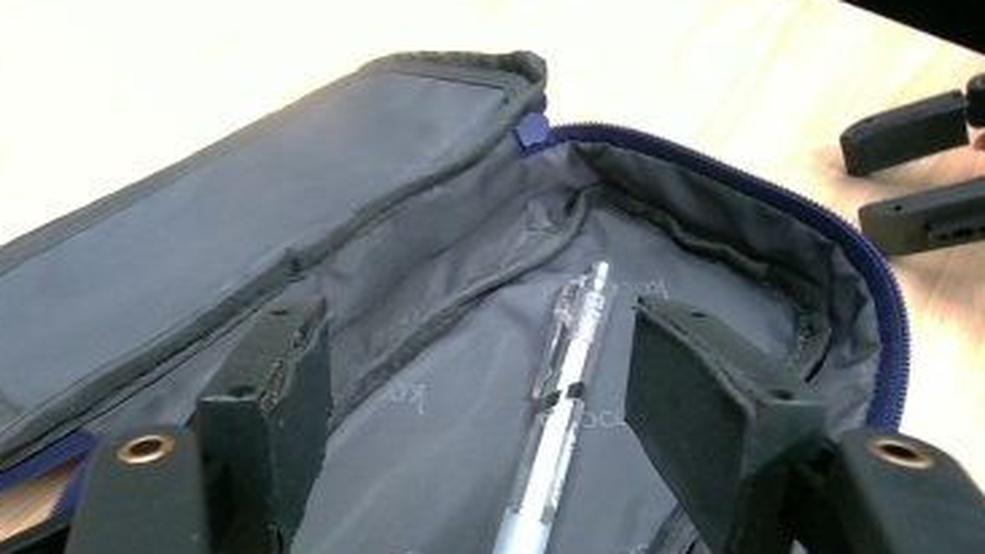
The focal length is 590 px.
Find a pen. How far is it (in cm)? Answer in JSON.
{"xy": [582, 305], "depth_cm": 18.5}
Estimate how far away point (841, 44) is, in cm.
32.3
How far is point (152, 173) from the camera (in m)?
0.210
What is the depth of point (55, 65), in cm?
26.2
